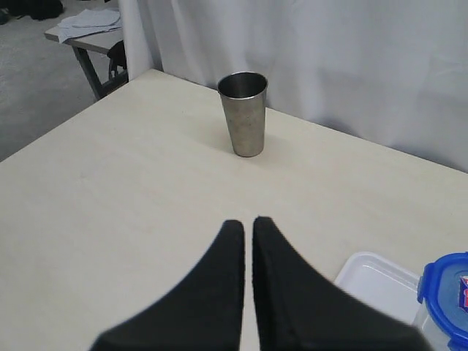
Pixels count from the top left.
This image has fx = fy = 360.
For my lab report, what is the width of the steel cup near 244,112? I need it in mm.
About 74 millimeters.
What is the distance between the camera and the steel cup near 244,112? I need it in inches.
Approximately 25.0 inches.
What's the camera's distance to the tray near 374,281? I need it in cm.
It's roughly 50.2 centimeters from the lens.
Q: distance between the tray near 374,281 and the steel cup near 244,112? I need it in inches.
Approximately 13.2 inches.
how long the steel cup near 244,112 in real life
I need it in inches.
Best guess, 6.4 inches.
